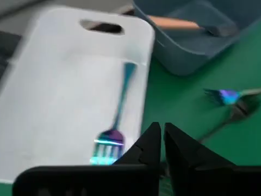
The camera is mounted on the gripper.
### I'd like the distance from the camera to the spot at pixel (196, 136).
23.9 cm.

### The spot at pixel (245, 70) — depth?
28.4 cm.

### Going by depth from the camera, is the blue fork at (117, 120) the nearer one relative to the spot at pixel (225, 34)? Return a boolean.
True

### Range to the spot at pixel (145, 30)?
21.3 cm.

